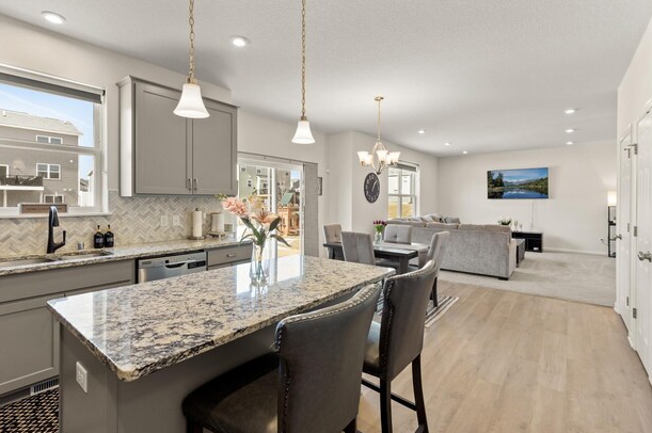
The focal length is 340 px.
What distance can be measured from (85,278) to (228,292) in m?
1.58

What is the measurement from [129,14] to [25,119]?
124 cm

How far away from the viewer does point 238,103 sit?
469 cm

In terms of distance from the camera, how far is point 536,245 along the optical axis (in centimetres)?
859

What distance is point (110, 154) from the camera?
10.1 feet

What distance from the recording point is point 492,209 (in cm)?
956

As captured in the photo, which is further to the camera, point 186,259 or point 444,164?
point 444,164

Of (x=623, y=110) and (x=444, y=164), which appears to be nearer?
(x=623, y=110)

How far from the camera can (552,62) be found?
3404 mm

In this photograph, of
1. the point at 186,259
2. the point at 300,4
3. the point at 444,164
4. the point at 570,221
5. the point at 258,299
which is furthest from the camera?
the point at 444,164

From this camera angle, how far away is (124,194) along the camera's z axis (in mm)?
3094

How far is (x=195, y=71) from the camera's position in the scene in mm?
3557

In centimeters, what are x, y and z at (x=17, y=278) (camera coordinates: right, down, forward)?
(-198, 40, 213)

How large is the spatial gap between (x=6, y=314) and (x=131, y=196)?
1.30 meters

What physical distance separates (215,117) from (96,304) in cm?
267

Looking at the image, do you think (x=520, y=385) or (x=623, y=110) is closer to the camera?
(x=520, y=385)

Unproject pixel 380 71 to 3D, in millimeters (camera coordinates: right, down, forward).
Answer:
(584, -1555, 3619)

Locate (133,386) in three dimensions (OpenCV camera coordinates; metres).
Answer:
(-0.60, 0.53, 1.04)

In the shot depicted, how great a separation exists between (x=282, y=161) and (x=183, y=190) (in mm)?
2530

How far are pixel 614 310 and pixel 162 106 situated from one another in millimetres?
5513

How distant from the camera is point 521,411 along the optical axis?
217 cm

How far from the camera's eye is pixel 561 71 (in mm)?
3644

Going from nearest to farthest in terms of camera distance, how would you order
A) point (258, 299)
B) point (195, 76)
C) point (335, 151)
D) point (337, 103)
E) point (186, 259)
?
point (258, 299) < point (186, 259) < point (195, 76) < point (337, 103) < point (335, 151)
